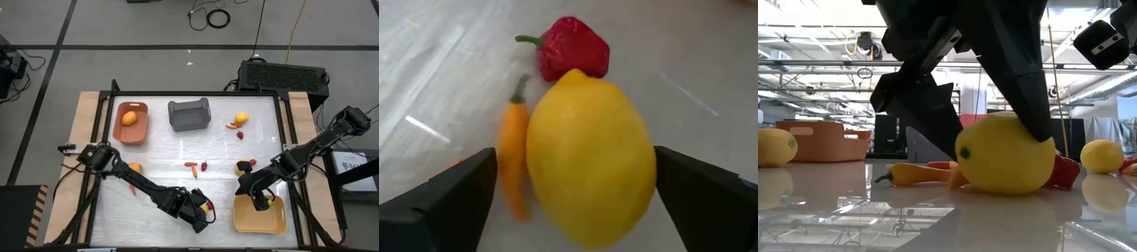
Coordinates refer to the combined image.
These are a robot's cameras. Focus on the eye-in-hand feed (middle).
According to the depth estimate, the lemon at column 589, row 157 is 3.3 inches from the camera.
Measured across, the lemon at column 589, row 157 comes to 2.1 inches.
